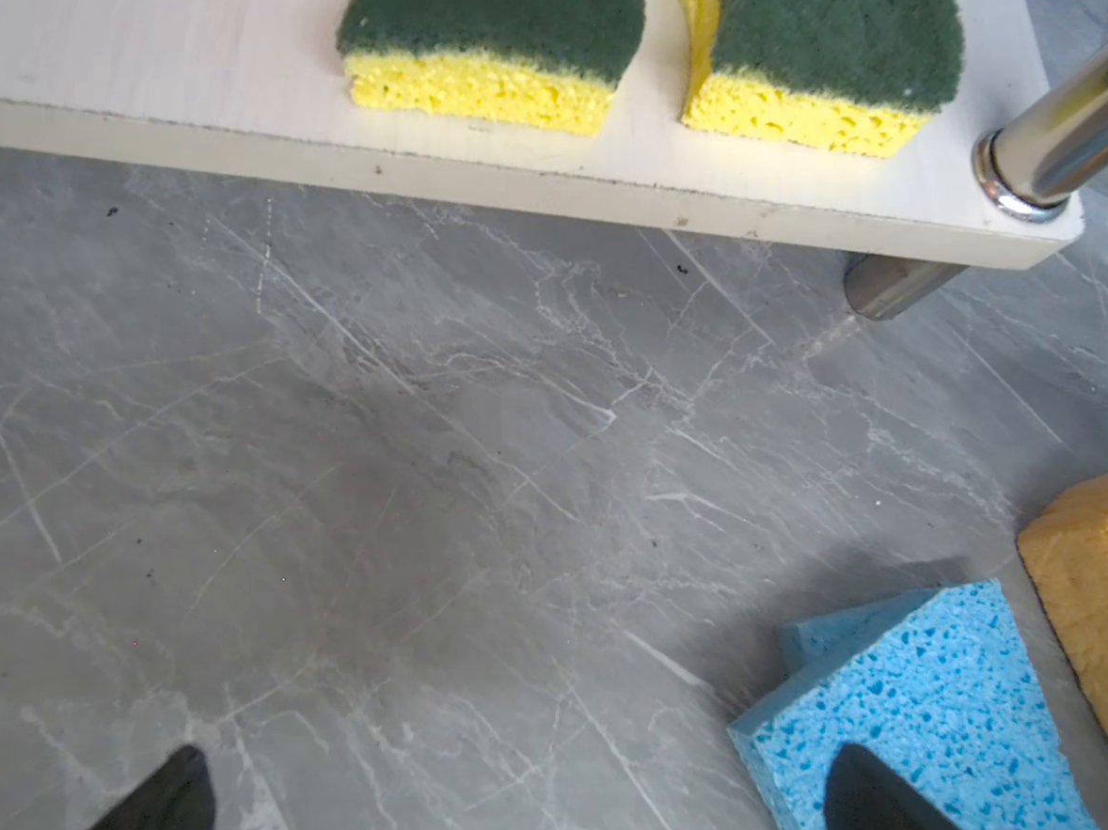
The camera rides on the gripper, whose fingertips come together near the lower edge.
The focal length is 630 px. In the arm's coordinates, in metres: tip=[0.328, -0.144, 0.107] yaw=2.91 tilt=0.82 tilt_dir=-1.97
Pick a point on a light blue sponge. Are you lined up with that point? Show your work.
Light blue sponge: at (912, 675)
Where the gripper would land if it went straight down: (458, 726)
Gap right in the image ≈ 0.124 m
Gap up in the image ≈ 0.012 m
Image right, in the arm's axes = (cos(yaw), sin(yaw)) = (cos(2.91), sin(2.91)) = (-0.973, 0.230)
Image up, in the arm's axes = (-sin(yaw), cos(yaw)) = (-0.230, -0.973)
Move = gap right × image right + gap up × image up = 0.124 × (-0.973, 0.230) + 0.012 × (-0.230, -0.973) = (-0.123, 0.017) m
Target = tip + move = (0.328, -0.144) + (-0.123, 0.017) = (0.205, -0.127) m
Length of the move = √((-0.123)² + 0.017²) = 0.124 m
Lined up (within 0.02 m)? 0.124 ≥ 0.02, so no
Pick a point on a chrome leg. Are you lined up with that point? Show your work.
Chrome leg: at (887, 283)
Where the gripper would land if it went straight down: (458, 726)
Gap right in the image ≈ 0.150 m
Gap up in the image ≈ 0.137 m
Image right, in the arm's axes = (cos(yaw), sin(yaw)) = (cos(2.91), sin(2.91)) = (-0.973, 0.230)
Image up, in the arm's axes = (-sin(yaw), cos(yaw)) = (-0.230, -0.973)
Move = gap right × image right + gap up × image up = 0.150 × (-0.973, 0.230) + 0.137 × (-0.230, -0.973) = (-0.177, -0.099) m
Target = tip + move = (0.328, -0.144) + (-0.177, -0.099) = (0.151, -0.243) m
Length of the move = √((-0.177)² + (-0.099)²) = 0.203 m
Lined up (within 0.02 m)? 0.203 ≥ 0.02, so no
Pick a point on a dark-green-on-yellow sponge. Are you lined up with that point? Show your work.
Dark-green-on-yellow sponge: at (492, 24)
Where the gripper would land if it went straight down: (458, 726)
Gap right in the image ≈ -0.006 m, after correcting for the viewing angle (in raw pixels, the point is right of the landing spot)
Gap up in the image ≈ 0.141 m
Image right, in the arm's axes = (cos(yaw), sin(yaw)) = (cos(2.91), sin(2.91)) = (-0.973, 0.230)
Image up, in the arm's axes = (-sin(yaw), cos(yaw)) = (-0.230, -0.973)
Move = gap right × image right + gap up × image up = -0.006 × (-0.973, 0.230) + 0.141 × (-0.230, -0.973) = (-0.027, -0.139) m
Target = tip + move = (0.328, -0.144) + (-0.027, -0.139) = (0.301, -0.283) m
Length of the move = √((-0.027)² + (-0.139)²) = 0.142 m
Lined up (within 0.02 m)? 0.142 ≥ 0.02, so no
